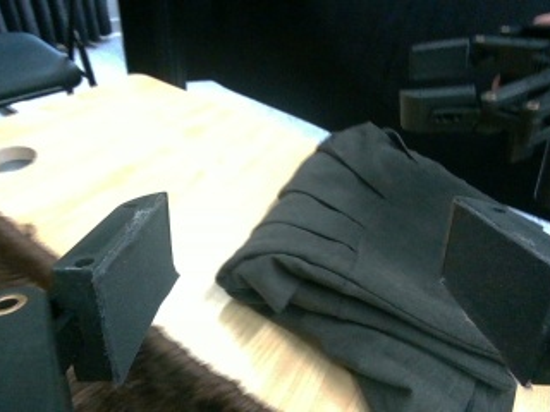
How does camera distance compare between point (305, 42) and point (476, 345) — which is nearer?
point (476, 345)

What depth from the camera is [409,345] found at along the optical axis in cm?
23.6

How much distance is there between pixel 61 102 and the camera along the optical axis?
487 mm

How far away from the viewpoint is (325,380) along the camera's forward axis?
0.247 metres

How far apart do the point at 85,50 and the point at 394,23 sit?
2.859ft

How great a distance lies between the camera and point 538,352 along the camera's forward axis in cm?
7.1

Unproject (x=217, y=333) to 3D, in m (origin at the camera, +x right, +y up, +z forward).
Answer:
(-0.041, -0.091, 0.263)

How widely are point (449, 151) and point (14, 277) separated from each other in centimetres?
112.7

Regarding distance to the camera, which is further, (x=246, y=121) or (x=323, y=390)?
(x=246, y=121)

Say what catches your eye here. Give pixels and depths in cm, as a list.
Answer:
- folded dark grey-black cloth garment (373, 258): 28.0 cm

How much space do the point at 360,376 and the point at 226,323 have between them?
9.9 centimetres

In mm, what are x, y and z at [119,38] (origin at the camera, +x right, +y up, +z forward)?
(-964, 1039, 2296)

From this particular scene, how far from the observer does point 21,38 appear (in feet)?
3.535

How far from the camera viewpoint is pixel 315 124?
1406 mm

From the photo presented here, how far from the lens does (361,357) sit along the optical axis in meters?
0.233

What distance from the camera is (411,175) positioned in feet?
1.153

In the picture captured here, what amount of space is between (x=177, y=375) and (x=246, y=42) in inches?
58.21
